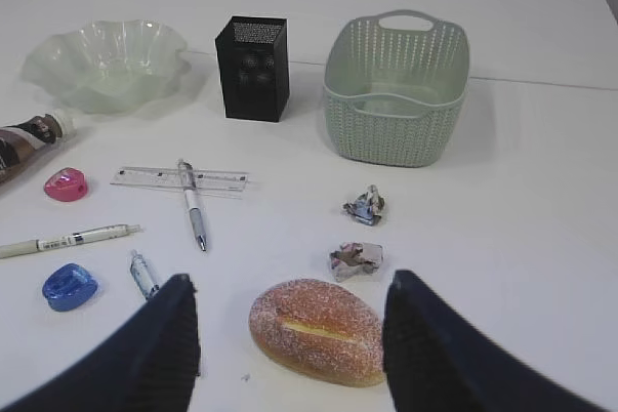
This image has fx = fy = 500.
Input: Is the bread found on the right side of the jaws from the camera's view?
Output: yep
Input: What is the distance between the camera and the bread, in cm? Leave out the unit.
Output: 35.6
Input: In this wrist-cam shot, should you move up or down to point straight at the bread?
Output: down
